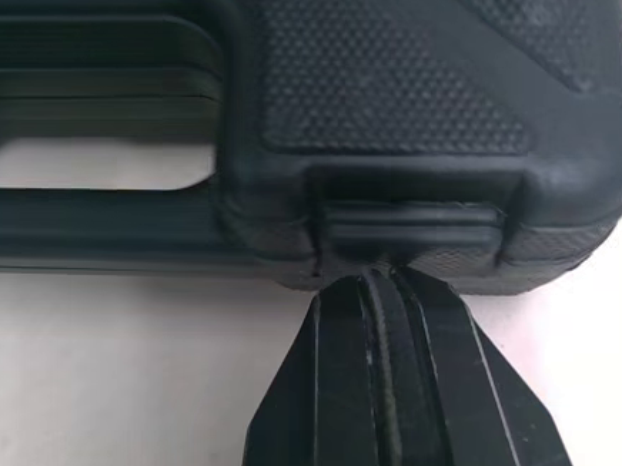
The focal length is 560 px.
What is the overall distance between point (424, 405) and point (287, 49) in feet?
0.18

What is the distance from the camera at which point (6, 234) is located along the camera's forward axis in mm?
113

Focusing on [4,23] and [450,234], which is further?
[4,23]

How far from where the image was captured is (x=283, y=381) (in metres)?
0.07

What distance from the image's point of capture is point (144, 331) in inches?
5.35

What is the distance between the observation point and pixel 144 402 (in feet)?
0.43

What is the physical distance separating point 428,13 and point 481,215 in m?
0.03

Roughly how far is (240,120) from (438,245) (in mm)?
36

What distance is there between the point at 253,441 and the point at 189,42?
73 mm

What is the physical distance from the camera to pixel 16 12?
10.3 cm

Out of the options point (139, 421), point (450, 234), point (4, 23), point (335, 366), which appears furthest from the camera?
point (139, 421)

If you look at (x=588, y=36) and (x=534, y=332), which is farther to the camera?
(x=534, y=332)

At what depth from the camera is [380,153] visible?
0.262 feet

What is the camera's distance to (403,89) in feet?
0.27

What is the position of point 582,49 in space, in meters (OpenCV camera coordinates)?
(0.041, -0.028, 0.082)

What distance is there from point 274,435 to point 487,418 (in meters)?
0.02

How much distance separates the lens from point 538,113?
0.08m

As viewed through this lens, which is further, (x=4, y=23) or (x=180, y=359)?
(x=180, y=359)

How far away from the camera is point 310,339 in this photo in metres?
0.07

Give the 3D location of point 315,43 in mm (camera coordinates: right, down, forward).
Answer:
(1, -29, 85)

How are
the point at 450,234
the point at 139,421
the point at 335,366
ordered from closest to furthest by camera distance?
the point at 335,366 < the point at 450,234 < the point at 139,421

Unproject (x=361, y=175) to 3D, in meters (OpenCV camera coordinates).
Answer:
(0.007, -0.008, 0.081)
